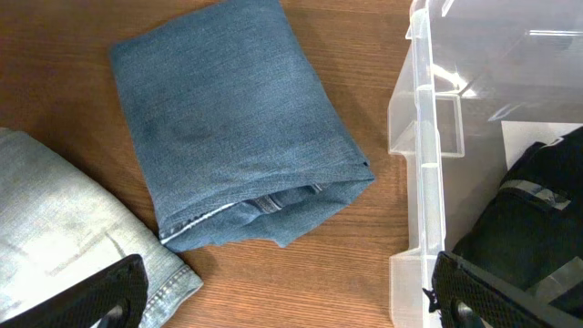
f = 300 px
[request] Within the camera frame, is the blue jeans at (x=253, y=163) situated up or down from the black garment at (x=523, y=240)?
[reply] up
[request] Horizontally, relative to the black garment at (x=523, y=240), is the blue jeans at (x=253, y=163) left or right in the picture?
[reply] left
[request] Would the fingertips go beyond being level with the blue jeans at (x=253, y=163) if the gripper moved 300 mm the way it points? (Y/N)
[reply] Y
